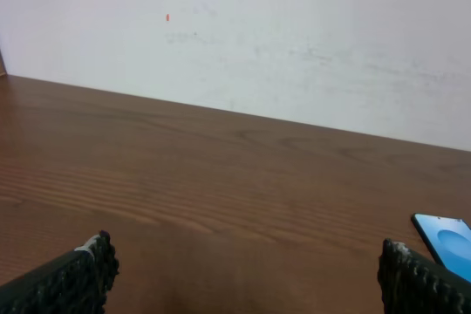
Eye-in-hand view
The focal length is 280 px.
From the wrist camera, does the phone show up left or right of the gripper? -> right
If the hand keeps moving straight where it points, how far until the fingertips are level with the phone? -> roughly 7.2 in
